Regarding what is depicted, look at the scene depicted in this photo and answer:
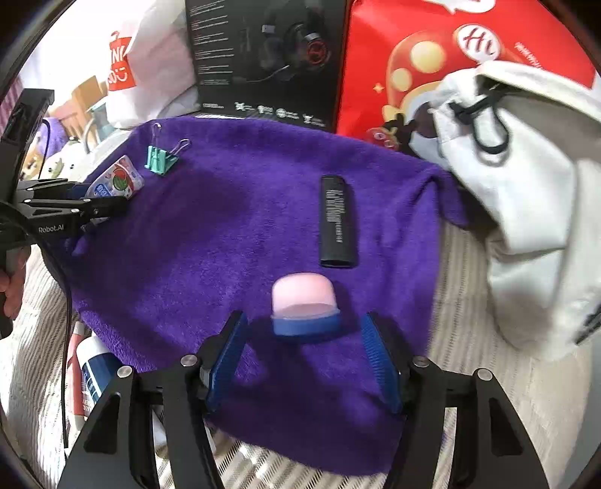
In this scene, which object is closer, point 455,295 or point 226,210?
point 455,295

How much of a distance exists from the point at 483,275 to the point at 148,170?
346mm

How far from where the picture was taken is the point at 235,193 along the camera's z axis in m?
0.18

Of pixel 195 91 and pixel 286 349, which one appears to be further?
pixel 195 91

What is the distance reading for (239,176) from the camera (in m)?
0.19

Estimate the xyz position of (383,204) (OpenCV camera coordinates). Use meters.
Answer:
(0.061, -0.040, 0.169)

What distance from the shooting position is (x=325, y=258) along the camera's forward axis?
0.14 meters

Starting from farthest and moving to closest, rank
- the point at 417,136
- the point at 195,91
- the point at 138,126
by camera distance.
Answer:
the point at 195,91, the point at 138,126, the point at 417,136

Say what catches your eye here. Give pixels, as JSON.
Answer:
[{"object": "white drawstring bag", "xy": [526, 196]}]

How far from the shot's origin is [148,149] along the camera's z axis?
0.19 meters

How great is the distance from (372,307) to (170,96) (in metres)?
0.37

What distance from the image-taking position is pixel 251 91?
0.723 feet

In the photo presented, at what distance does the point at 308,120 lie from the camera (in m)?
0.23

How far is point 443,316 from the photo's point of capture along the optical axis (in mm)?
136

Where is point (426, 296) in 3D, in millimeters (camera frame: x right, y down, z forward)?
(63, 21, 107)

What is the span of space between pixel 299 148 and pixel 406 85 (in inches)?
4.30

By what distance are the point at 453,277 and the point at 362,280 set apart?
79 millimetres

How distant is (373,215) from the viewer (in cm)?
16.7
